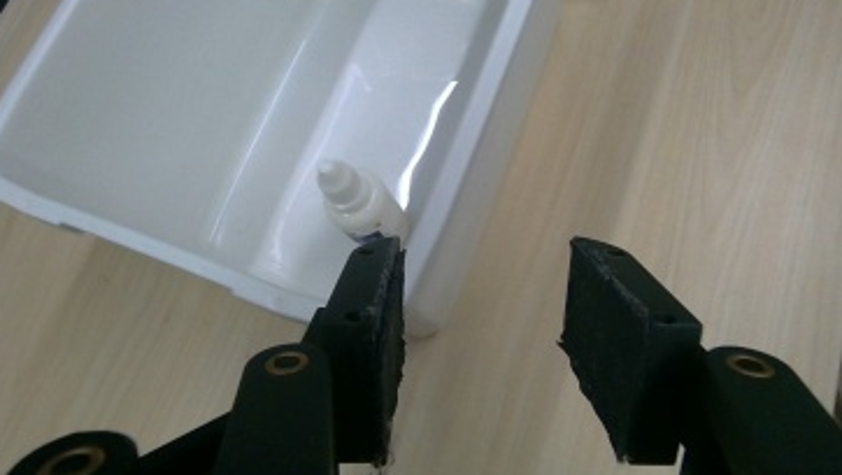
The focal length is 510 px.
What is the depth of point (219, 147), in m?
0.301
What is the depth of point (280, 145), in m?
0.314
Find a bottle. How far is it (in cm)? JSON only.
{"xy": [361, 199], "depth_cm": 23.2}
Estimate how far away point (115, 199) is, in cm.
24.3
